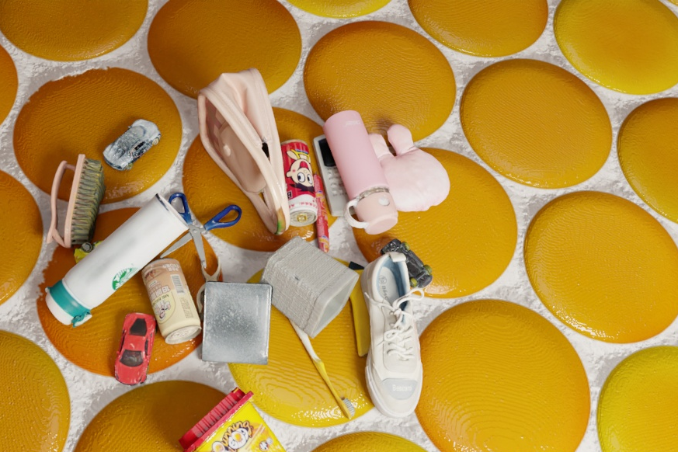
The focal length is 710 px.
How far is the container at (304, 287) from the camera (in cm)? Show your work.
Endpoints: (273, 253), (341, 311)
Actual size ≈ 13.0 cm
Size in the image = √((341 - 273)² + (311 - 253)²) = 89 px
Depth = focal length · actual size / size in the image = 710 · 13.0 / 89 = 103.7 cm
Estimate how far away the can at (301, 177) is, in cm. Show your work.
Endpoints: (294, 139), (304, 226)
Actual size ≈ 14.0 cm
Size in the image = √((304 - 294)² + (226 - 139)²) = 88 px
Depth = focal length · actual size / size in the image = 710 · 14.0 / 88 = 113.0 cm
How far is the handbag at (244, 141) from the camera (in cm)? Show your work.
Endpoints: (242, 70), (279, 235)
Actual size ≈ 25.5 cm
Size in the image = √((279 - 242)² + (235 - 70)²) = 169 px
Depth = focal length · actual size / size in the image = 710 · 25.5 / 169 = 107.1 cm
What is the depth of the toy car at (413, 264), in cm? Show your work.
Endpoints: (388, 242), (429, 284)
Actual size ≈ 9.1 cm
Size in the image = √((429 - 388)² + (284 - 242)²) = 59 px
Depth = focal length · actual size / size in the image = 710 · 9.1 / 59 = 109.5 cm
